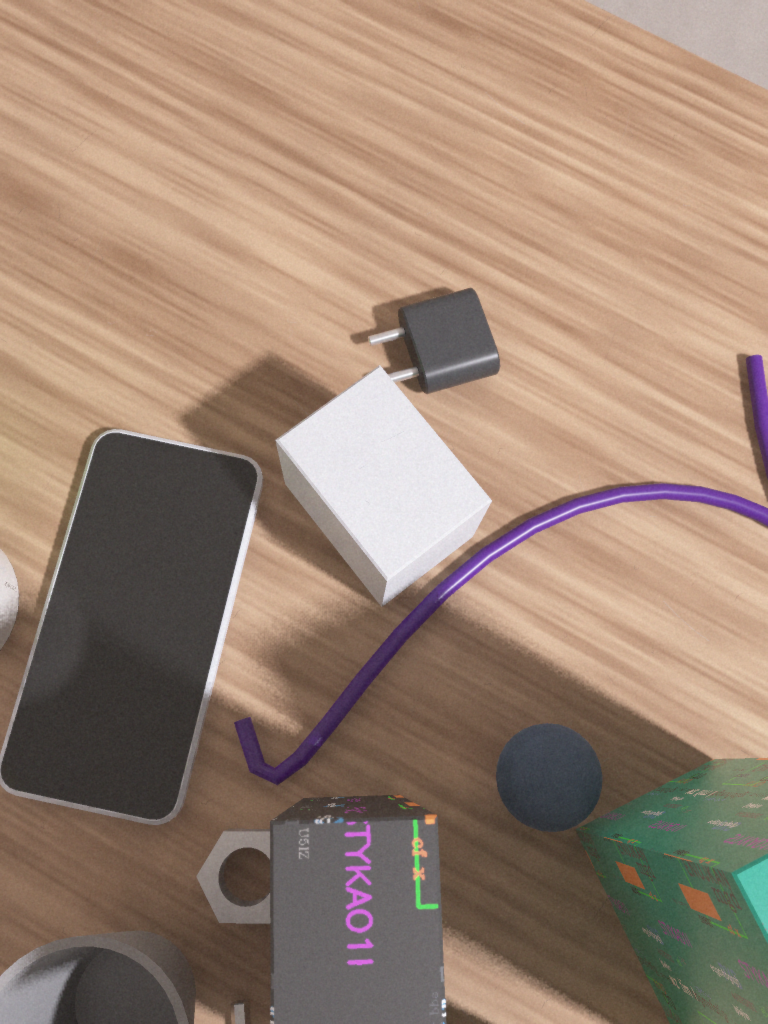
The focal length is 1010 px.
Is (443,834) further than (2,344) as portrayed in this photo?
No

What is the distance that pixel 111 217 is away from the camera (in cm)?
45.5

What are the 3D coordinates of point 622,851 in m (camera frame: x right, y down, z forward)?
(0.079, 0.112, 0.333)

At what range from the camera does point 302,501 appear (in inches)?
16.33

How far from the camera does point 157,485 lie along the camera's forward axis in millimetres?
417

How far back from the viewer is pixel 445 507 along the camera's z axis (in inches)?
14.33

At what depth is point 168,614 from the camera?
1.326 ft

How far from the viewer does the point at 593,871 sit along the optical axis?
39.4cm

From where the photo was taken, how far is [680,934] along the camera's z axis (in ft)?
1.003

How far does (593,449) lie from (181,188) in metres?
0.220

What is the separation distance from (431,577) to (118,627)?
128 millimetres

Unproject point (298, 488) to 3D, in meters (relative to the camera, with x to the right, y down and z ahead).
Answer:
(-0.034, -0.009, 0.400)

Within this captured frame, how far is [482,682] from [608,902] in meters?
0.096

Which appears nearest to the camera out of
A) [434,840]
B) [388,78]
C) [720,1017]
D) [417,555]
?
[434,840]

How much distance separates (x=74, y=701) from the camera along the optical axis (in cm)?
39.5

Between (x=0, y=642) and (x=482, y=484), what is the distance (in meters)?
0.206

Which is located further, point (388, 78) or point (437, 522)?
point (388, 78)
